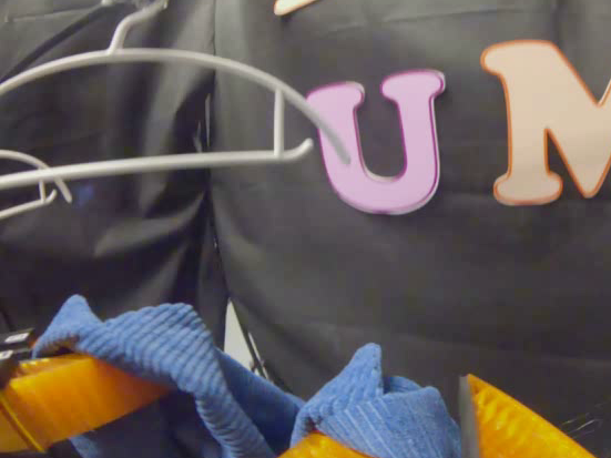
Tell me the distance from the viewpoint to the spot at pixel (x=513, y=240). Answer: 52.7 centimetres
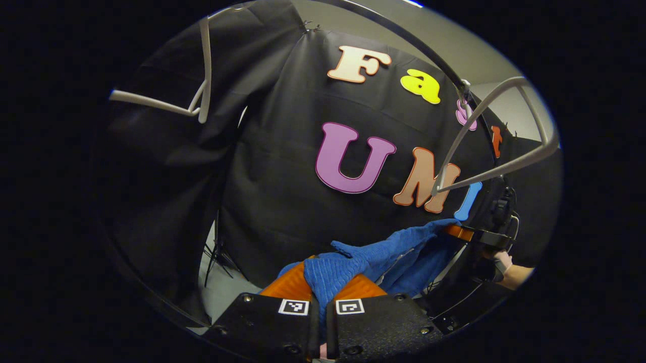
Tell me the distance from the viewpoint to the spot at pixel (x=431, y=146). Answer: 58.4 centimetres
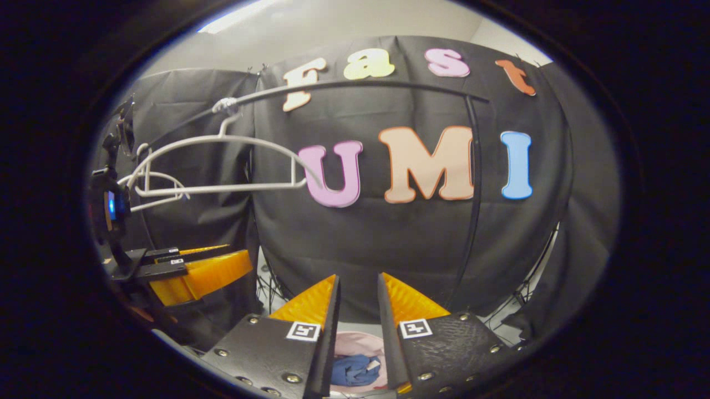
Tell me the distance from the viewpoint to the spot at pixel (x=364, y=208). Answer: 70.1 centimetres
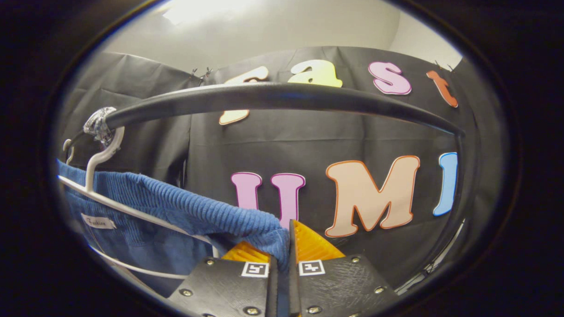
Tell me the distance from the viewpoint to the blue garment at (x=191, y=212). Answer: 9.9 centimetres
